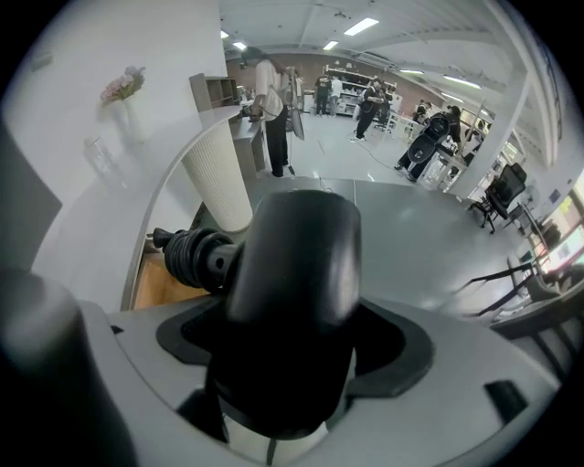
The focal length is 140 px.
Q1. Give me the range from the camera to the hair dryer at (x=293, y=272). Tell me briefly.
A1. The camera is separated from the hair dryer at (x=293, y=272) by 0.3 ft.

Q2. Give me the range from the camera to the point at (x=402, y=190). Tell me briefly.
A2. The camera is separated from the point at (x=402, y=190) by 4.4 ft.

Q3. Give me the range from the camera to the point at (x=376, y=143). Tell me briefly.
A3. The camera is separated from the point at (x=376, y=143) by 9.2 ft.

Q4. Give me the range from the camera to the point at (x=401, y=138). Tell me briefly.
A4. The camera is separated from the point at (x=401, y=138) by 11.0 ft.

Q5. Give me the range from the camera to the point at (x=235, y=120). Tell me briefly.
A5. The camera is separated from the point at (x=235, y=120) by 4.6 ft.

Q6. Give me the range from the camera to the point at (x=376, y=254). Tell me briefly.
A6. The camera is separated from the point at (x=376, y=254) by 3.0 ft.

